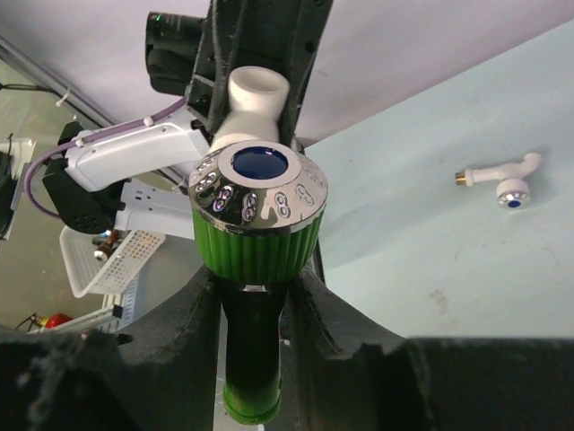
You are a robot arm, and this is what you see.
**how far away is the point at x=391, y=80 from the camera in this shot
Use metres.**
Roughly 0.782 m.

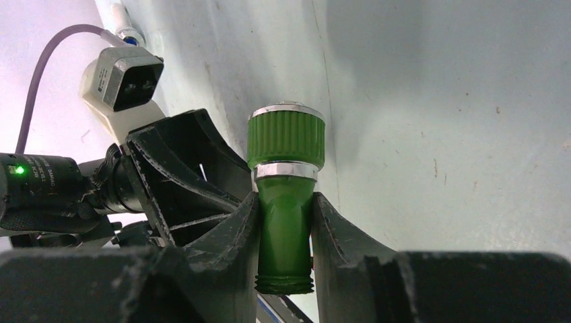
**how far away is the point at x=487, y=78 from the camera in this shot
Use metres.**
Roughly 0.110 m.

